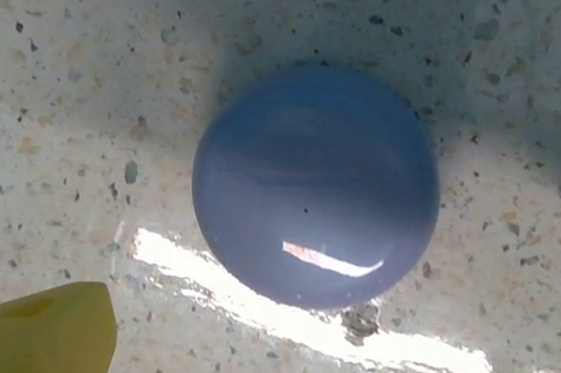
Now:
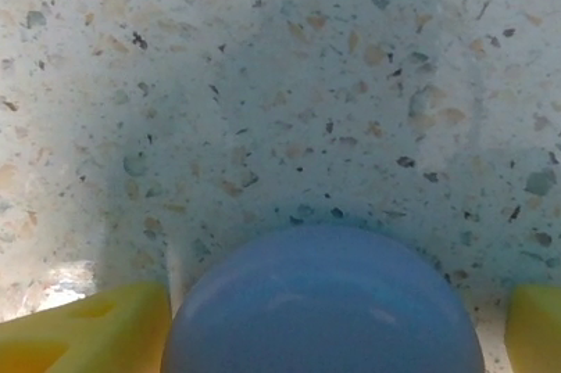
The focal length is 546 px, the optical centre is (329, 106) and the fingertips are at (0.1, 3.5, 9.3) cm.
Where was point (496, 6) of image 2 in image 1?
out of view
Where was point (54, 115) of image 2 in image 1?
[109, 2]
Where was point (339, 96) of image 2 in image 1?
out of view
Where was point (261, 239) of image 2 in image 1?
[263, 79]
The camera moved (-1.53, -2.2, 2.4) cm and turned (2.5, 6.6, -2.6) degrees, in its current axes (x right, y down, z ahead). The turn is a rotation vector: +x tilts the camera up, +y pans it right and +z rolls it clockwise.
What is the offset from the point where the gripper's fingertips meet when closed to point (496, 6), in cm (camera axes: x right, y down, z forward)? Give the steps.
Match in image 1: out of view, so can't triangulate
Depth ≈ 8.5 cm
Right of the camera = (x - centre x) × depth / focal length = (496 - 329) × 8.5 / 546 = 2.6 cm
Down from the camera = (y - centre y) × depth / focal length = (6 - 106) × 8.5 / 546 = -1.6 cm
From the fingertips = (right, down, depth) - fingertips = (2.6, -1.6, 8.5) - (0.1, 3.5, 9.3) = (2.5, -5.1, -0.8) cm
Between the fingers? no
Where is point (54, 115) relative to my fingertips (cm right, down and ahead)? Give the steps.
Match in image 1: (109, 2)
Lens distortion: small
Without the rotation = (109, 2) rotated by (-2.5, -6.6, 2.6) degrees = (39, 10)
Parallax in y = 10 - 115 = -105 px
Pixels from centre = 10 - 106 = -96 px
Depth = (focal length × move down - pixels from centre × move ahead) / parallax = (546 × (-2.2) - (-96) × 2.4) / (-105) = (-1201.2 - (-230.4)) / (-105) = -970.8 / (-105) = 9.2 cm
Right of the camera = (x - centre x) × depth / focal length = (54 - 329) × 9.2 / 546 = -4.6 cm
Down from the camera = (y - centre y) × depth / focal length = (115 - 106) × 9.2 / 546 = 0.2 cm
From the fingertips = (right, down, depth) - fingertips = (-4.6, 0.2, 9.2) - (0.1, 3.5, 9.3) = (-4.7, -3.3, -0.1) cm
Between the fingers? no
